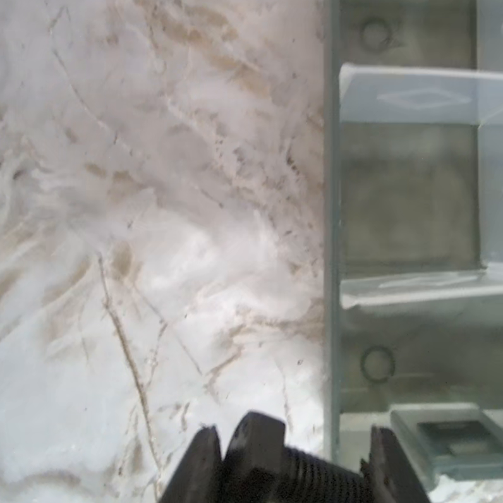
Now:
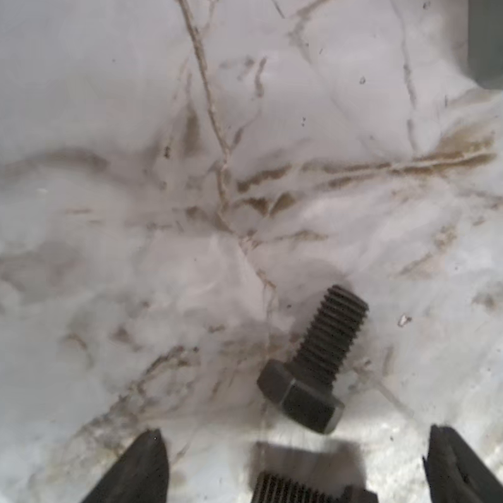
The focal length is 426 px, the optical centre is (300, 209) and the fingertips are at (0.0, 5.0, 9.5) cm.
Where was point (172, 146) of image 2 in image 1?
[124, 467]
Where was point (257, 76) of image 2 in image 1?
[183, 416]
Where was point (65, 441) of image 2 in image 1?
out of view
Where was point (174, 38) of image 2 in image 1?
[127, 391]
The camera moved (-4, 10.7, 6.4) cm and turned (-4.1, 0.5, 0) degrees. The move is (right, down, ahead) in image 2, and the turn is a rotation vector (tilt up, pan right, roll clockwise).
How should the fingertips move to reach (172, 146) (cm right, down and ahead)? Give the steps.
Match in image 1: (124, 467)
Lens distortion: small, but non-square pixels can throw off triangulation
Depth: about 12.4 cm
Right of the camera = (x - centre x) * depth / focal length = (172 - 300) * 12.4 / 426 = -3.7 cm
Down from the camera = (y - centre y) * depth / focal length = (146 - 209) * 12.4 / 426 = -1.8 cm
Offset = (right, down, depth) - fingertips = (-3.7, -1.8, 12.4) - (0.0, 5.0, 9.5) = (-3.7, -6.8, 2.9) cm
Is that point where the fingertips would close? no
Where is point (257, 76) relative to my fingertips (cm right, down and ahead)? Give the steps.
Match in image 1: (183, 416)
Lens distortion: small, but non-square pixels can throw off triangulation
Depth: about 12.5 cm
Right of the camera: about -1.3 cm
Down from the camera: about -3.6 cm
Offset = (right, down, depth) - fingertips = (-1.3, -3.6, 12.5) - (0.0, 5.0, 9.5) = (-1.3, -8.6, 3.0) cm
Is that point where the fingertips would close? no
